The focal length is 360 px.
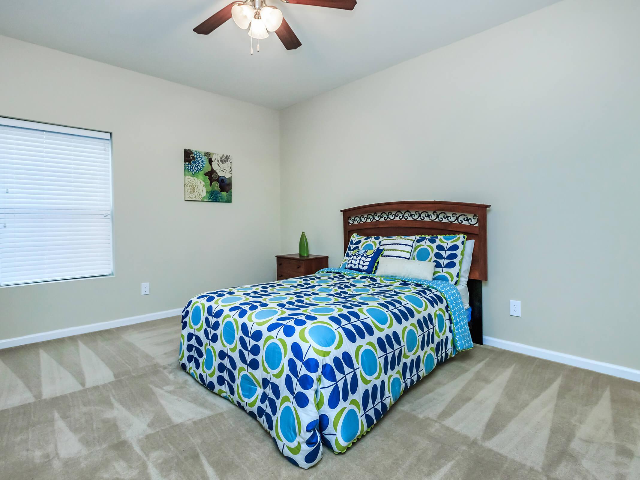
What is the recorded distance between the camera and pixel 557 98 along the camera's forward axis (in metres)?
2.61

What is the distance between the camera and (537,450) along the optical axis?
1628 millimetres

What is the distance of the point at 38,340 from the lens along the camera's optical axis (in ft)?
9.87

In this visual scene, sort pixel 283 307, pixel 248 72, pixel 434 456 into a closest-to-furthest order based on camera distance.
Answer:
1. pixel 434 456
2. pixel 283 307
3. pixel 248 72

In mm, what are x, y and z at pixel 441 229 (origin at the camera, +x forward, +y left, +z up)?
(3158, -1049, 89)

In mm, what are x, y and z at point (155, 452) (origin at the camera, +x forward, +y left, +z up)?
(1571, 729, -944)

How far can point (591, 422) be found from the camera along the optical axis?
1848 mm

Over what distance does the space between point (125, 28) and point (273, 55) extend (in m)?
1.20

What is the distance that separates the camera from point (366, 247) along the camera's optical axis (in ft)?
11.0

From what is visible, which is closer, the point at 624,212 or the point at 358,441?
the point at 358,441

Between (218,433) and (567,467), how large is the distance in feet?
5.01

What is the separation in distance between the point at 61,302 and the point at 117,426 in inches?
75.8

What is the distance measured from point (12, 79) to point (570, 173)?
435 cm

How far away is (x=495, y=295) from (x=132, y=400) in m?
2.70

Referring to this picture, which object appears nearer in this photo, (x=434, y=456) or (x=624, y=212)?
(x=434, y=456)

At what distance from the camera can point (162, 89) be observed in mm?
3725

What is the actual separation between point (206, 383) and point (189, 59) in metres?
2.82

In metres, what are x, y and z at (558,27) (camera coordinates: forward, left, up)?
(2.59, -1.67, 1.49)

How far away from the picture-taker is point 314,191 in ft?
14.5

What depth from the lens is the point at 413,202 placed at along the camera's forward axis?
3.30 m

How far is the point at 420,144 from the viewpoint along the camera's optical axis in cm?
338

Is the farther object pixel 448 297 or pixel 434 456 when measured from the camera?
pixel 448 297

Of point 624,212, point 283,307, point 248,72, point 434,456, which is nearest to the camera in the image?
point 434,456
